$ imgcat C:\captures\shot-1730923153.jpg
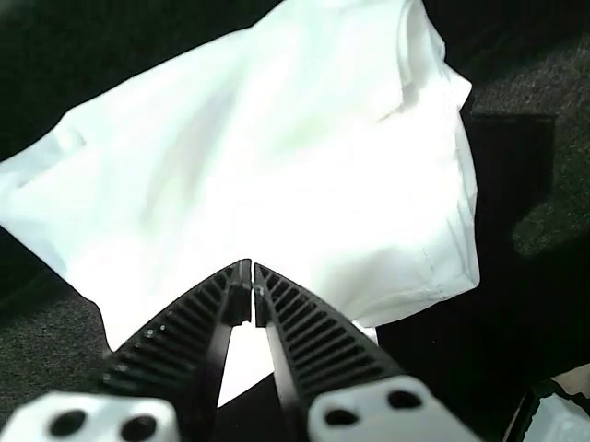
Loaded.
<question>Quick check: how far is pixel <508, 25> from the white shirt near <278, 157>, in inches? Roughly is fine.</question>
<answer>4 inches</answer>
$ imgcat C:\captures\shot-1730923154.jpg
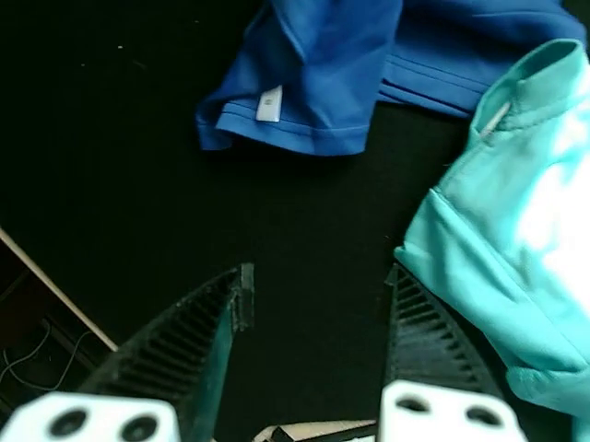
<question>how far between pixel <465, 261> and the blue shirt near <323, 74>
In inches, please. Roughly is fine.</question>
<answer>5 inches</answer>
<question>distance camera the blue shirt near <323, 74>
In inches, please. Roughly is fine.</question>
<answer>9 inches</answer>
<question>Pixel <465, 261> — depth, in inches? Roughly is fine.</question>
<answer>9 inches</answer>
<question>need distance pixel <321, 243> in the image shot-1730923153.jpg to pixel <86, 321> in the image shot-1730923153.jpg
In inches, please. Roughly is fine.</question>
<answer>5 inches</answer>
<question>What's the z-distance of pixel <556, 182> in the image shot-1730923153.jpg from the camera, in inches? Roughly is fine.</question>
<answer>7 inches</answer>
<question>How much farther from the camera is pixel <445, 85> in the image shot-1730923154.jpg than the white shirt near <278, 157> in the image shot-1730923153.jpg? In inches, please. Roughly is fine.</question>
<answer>3 inches</answer>
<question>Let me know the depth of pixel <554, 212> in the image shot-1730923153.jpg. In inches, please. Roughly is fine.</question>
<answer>7 inches</answer>
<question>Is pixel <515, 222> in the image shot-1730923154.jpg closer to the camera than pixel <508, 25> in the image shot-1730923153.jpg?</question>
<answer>No</answer>
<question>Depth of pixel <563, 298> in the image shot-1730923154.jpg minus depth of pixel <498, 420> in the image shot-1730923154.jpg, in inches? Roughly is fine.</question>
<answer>6 inches</answer>
